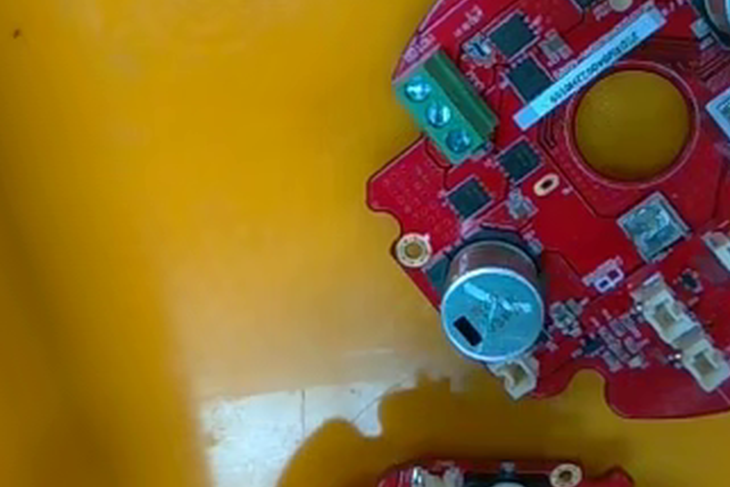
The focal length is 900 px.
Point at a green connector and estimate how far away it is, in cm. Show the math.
Pixel: (437, 96)
Edges: (417, 67), (478, 149)
Size in the image = sqrt((478 - 417)^2 + (149 - 67)^2) = 102 px
Actual size ≈ 1.6 cm
Depth = focal length * actual size / size in the image = 900 * 1.6 / 102 = 14.1 cm
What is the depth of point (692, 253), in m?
0.149
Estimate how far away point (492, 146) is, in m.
0.150
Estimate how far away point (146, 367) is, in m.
0.178
